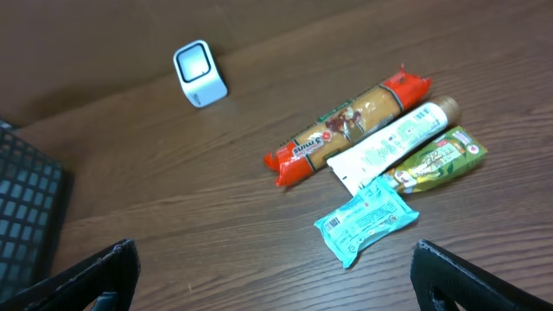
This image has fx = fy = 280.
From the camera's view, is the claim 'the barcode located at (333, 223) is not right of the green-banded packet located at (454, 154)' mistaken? no
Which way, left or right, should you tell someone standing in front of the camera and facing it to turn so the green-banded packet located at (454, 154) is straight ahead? left
